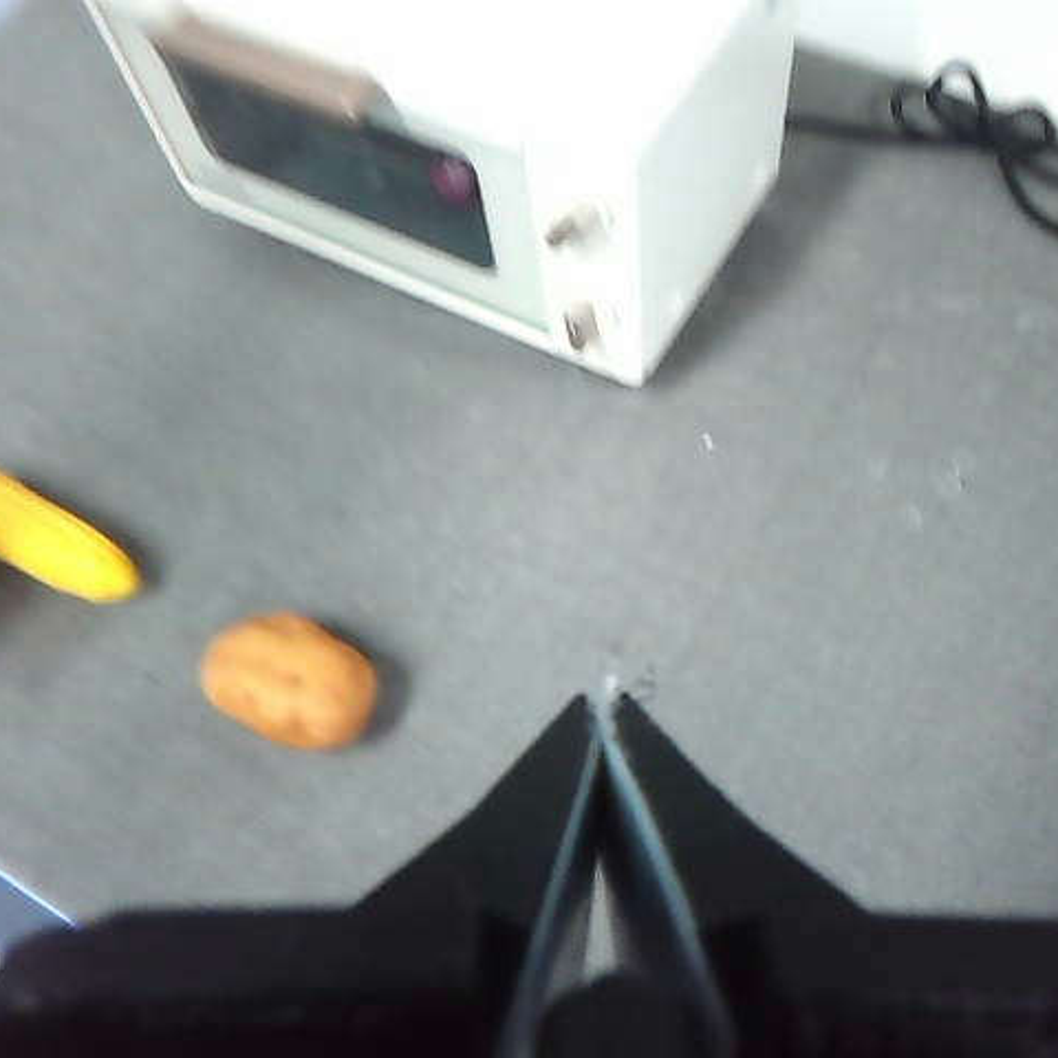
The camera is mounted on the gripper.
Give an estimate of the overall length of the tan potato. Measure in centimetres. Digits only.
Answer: 9
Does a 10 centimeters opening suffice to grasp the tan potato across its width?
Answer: yes
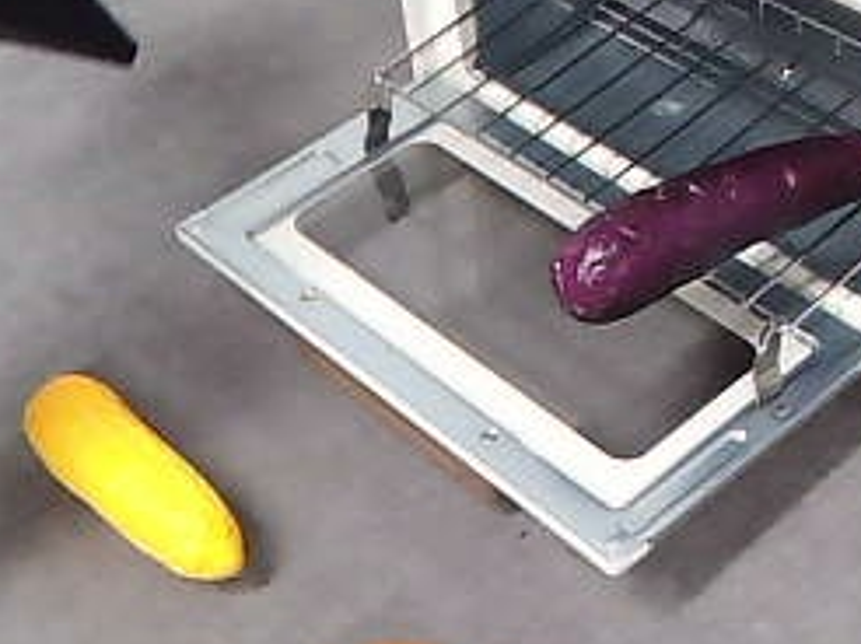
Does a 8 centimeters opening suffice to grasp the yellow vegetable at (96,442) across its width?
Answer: yes
